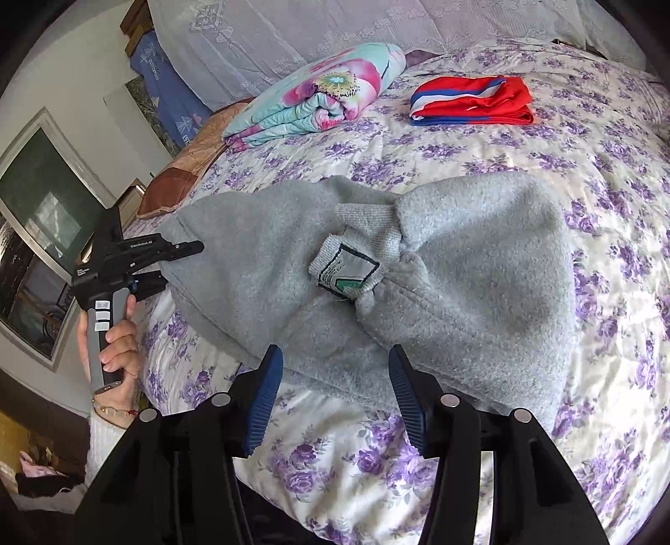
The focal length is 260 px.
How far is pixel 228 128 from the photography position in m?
0.59

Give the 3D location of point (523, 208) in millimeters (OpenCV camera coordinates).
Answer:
(131, -54, 140)

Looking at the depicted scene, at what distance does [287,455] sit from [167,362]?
0.20 metres

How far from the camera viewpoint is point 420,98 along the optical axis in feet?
1.12

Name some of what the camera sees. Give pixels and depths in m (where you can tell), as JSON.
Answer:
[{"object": "rolled floral quilt", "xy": [318, 97], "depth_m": 0.404}, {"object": "bed", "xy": [607, 168]}]

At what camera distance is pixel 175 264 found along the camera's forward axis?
282mm

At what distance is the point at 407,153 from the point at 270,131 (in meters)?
0.39

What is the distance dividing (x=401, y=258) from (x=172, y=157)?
5.905 ft

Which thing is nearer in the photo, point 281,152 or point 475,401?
point 475,401

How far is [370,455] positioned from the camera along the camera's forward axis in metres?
0.14

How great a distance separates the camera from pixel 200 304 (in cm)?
25.5

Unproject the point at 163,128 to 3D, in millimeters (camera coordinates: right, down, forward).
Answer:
(-1089, -990, 1127)

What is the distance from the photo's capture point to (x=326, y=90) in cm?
38.7

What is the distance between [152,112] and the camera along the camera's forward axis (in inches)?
40.55

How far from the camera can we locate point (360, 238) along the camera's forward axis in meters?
0.20

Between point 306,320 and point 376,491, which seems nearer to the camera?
point 376,491

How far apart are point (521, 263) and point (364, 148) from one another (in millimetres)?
321

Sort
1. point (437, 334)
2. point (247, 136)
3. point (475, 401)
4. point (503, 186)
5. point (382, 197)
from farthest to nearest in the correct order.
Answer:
point (247, 136) > point (382, 197) > point (503, 186) > point (437, 334) > point (475, 401)
